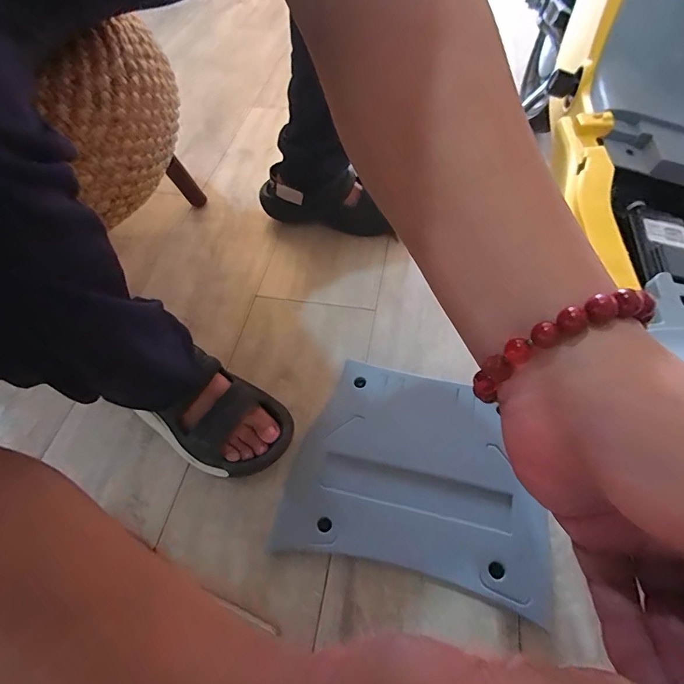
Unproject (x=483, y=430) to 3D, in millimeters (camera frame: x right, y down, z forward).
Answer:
(172, 108, 480)

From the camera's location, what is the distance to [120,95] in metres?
0.457

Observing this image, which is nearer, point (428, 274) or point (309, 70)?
point (428, 274)

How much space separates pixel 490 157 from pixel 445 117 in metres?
0.026

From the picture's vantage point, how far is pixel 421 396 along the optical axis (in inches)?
20.23

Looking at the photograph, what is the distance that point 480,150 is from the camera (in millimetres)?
166

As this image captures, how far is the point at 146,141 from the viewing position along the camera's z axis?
49.7 centimetres

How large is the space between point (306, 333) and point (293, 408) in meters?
0.124

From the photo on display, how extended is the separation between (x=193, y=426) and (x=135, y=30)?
50.4 cm

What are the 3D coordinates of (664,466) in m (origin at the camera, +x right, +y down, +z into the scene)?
(0.097, 0.037, 0.118)

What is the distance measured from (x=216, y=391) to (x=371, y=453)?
21.0 centimetres

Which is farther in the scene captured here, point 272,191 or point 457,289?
point 272,191

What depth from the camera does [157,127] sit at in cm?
51.2

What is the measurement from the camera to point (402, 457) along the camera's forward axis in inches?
18.89

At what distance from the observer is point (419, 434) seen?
49.3 cm

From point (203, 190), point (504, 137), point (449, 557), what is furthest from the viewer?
point (203, 190)

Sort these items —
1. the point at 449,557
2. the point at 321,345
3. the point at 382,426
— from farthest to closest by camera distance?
the point at 321,345, the point at 382,426, the point at 449,557

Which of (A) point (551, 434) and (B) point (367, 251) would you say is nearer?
(A) point (551, 434)

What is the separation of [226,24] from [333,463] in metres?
1.531

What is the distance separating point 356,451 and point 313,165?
0.439 m

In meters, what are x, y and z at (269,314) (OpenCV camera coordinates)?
(-0.117, -0.045, 0.638)

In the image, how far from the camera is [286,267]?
0.689 m

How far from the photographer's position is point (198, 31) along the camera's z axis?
130.7 cm
